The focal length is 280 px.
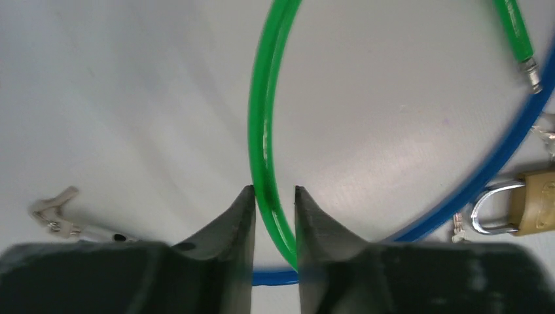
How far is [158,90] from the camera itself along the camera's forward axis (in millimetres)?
208

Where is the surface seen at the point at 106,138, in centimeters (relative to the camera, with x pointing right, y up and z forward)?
(-13.1, 1.5, 21.3)

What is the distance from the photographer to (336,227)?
9.1 centimetres

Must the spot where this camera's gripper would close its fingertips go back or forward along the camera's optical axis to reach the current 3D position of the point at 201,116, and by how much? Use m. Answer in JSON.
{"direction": "forward", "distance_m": 0.068}

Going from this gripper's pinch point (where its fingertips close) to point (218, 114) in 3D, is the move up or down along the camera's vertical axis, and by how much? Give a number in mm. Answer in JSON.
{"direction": "up", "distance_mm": 52}

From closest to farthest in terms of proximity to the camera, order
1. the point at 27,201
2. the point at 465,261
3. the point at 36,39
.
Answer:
the point at 465,261, the point at 36,39, the point at 27,201

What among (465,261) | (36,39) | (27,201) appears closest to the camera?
(465,261)

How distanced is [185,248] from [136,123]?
171 millimetres

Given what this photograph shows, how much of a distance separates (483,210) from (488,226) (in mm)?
20

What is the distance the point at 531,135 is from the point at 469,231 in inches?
4.21

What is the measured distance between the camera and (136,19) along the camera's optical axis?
0.631ft

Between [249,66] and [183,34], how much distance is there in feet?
0.166

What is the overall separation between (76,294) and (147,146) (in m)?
0.205

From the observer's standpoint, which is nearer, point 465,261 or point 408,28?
point 465,261

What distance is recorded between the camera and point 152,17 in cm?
19.4

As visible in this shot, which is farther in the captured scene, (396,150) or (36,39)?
(396,150)

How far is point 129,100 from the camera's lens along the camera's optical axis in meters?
0.207

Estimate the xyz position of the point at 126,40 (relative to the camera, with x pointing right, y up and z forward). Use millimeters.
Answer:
(-107, 83, 195)

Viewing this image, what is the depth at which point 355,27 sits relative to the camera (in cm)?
21.2

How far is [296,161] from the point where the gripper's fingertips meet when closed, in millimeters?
91

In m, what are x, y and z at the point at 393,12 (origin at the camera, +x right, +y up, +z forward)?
(0.087, 0.111, 0.212)

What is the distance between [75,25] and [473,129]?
325 mm

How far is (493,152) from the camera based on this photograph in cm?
25.9

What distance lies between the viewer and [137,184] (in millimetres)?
226

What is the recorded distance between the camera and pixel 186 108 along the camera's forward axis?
214 mm

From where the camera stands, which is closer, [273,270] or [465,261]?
[465,261]

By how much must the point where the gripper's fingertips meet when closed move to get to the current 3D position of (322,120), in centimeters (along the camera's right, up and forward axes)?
(3.7, 4.8, 8.1)
